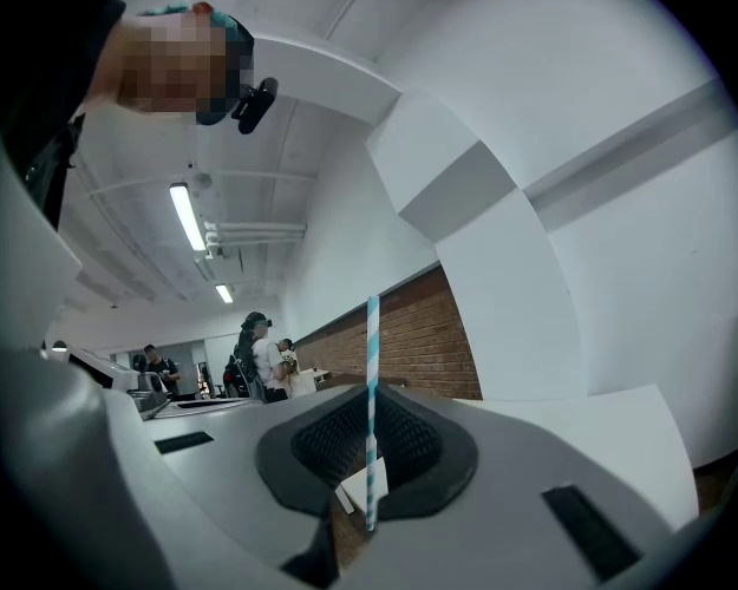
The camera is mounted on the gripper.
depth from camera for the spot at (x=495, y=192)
47.0 cm
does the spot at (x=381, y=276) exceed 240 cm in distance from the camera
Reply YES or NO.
NO
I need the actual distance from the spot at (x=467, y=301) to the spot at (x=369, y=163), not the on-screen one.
113.6 cm
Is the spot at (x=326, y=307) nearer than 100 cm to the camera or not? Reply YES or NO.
NO
